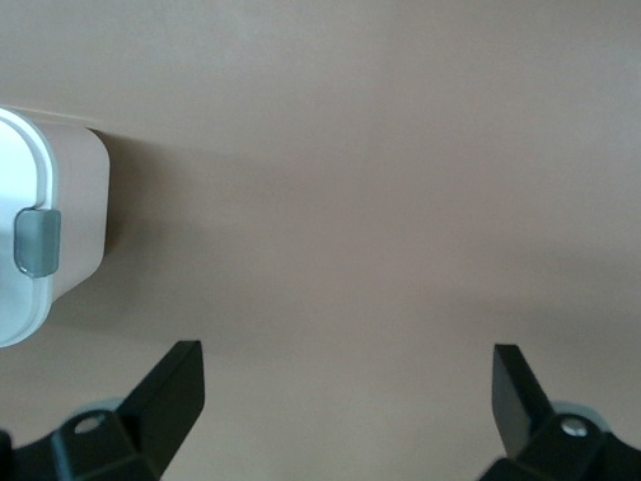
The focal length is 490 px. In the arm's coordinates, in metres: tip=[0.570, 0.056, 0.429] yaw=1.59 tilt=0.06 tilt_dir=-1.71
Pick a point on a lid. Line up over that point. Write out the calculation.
Lid: at (17, 213)
Where the gripper would land: (393, 188)
Gap right in the picture ≈ -0.348 m
Gap up in the picture ≈ 0.000 m
Picture right, in the arm's axes = (cos(yaw), sin(yaw)) = (cos(1.59), sin(1.59)) = (-0.019, 1.000)
Picture up, in the arm's axes = (-sin(yaw), cos(yaw)) = (-1.000, -0.019)
Move = gap right × picture right + gap up × picture up = -0.348 × (-0.019, 1.000) + 0.000 × (-1.000, -0.019) = (0.007, -0.348) m
Goal = tip + move = (0.570, 0.056) + (0.007, -0.348) = (0.577, -0.292) m
Distance to move = √(0.007² + (-0.348)²) = 0.348 m
Already lined up (within 0.02 m)? 0.348 ≥ 0.02, so no
